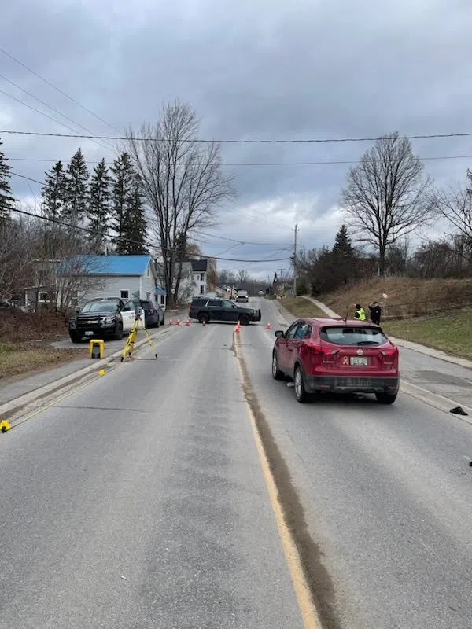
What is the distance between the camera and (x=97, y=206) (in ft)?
234

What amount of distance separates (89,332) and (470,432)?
15.9 metres

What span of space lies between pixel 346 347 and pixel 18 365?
8333mm

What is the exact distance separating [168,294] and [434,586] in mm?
57359

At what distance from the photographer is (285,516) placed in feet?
13.6

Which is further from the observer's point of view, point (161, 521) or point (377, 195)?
point (377, 195)

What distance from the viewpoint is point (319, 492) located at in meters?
4.68

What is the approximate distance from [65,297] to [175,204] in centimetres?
3408

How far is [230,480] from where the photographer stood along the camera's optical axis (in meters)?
4.95

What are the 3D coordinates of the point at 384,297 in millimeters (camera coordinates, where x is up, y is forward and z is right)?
(1359, 40312, 11916)

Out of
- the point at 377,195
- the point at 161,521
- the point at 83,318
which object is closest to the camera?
the point at 161,521

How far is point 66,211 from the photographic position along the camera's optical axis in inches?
1449

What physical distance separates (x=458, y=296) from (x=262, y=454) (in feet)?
102

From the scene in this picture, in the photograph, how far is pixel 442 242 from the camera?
45156 millimetres

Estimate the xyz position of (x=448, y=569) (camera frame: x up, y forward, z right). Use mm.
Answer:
(-1700, 3342, 1417)

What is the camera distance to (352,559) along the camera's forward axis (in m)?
3.45

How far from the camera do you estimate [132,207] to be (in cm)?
7144

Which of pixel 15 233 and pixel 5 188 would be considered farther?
pixel 5 188

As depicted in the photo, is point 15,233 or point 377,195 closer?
point 15,233

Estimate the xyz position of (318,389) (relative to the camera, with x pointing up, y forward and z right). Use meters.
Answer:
(-1.29, 8.59, 1.41)

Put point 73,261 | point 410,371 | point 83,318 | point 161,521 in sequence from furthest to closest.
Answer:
point 73,261 > point 83,318 > point 410,371 > point 161,521

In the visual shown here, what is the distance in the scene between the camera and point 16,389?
9656 mm

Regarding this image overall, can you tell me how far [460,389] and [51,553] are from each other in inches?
382
